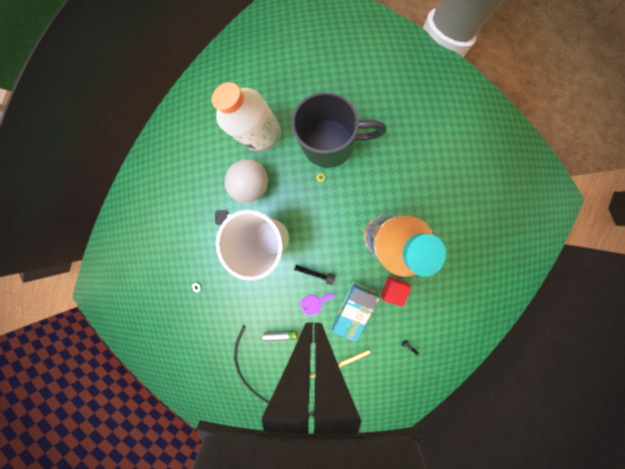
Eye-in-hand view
Tell me which of the bottle at (x=415, y=250) and the box at (x=354, y=312) sits nearer to the lens.
The bottle sits closer.
Along the viewing direction, how far away is the key at (x=313, y=304), in centimeters?
35.5 centimetres.
How far is the bolt at (x=312, y=273) away from the bottle at (x=415, y=250), in centimeters?
Straight line: 19.2 centimetres.
Check whether the distance from the camera to the bolt at (x=312, y=273) is below 60 centimetres.
Yes.
The battery at (x=280, y=335) vs the ball at (x=246, y=181): is the first one nearer the camera?
No.
What's the as-the-crow-flies distance from the key at (x=313, y=304) to the cup at (x=251, y=244), in centimeters?
Straight line: 12.0 centimetres.
